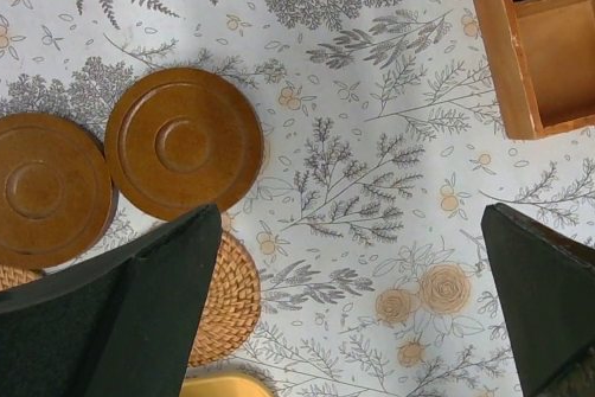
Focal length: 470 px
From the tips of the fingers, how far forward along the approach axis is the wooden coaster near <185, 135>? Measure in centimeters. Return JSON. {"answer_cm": 13.9}
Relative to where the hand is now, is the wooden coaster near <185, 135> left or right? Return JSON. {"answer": "left"}
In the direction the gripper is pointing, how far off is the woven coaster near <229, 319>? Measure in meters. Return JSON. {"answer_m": 0.043}
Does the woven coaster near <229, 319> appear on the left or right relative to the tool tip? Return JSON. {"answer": "left"}
